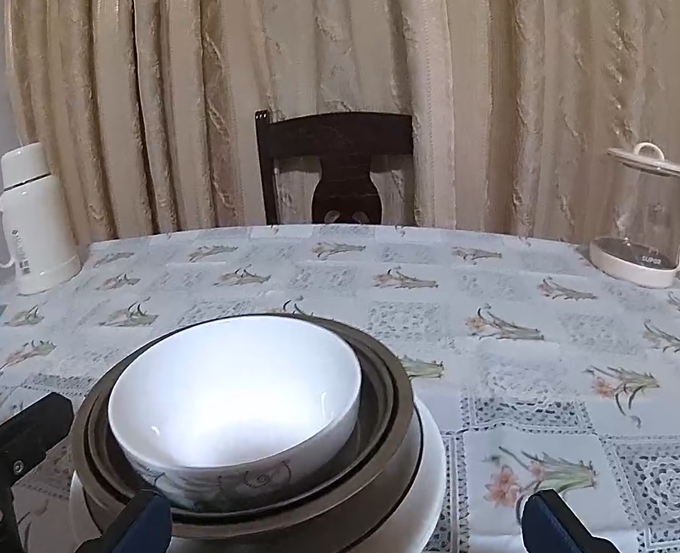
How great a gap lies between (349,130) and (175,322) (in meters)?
0.635

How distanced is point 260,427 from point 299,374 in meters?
0.035

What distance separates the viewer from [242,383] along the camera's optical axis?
22.1cm

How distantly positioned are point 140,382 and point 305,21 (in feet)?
3.084

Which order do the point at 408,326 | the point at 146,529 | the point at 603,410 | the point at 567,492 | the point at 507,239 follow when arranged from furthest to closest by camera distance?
the point at 507,239, the point at 408,326, the point at 603,410, the point at 567,492, the point at 146,529

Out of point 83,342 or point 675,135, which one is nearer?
point 83,342

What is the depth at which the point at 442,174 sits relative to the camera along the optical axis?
0.811 m

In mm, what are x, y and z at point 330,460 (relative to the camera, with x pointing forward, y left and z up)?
(145, 3, -66)

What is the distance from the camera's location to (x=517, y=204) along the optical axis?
850 mm

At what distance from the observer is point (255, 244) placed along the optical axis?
0.675 metres

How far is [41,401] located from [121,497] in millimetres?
47

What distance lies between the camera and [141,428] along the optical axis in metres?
0.166

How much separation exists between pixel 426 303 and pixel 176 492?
35.7 centimetres

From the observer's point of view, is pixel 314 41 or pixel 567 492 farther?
pixel 314 41

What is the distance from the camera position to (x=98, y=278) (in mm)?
599

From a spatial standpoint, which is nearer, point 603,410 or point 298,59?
point 603,410

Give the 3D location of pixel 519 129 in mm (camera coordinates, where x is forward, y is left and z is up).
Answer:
(797, -359, 319)

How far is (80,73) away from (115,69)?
0.389ft

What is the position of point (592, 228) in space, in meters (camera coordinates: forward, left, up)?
(0.862, -0.571, 0.138)

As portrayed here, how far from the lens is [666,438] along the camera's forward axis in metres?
0.231

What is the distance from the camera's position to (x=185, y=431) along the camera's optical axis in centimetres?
19.6

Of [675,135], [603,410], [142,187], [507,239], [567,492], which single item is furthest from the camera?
[142,187]

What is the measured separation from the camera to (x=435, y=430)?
0.210 metres
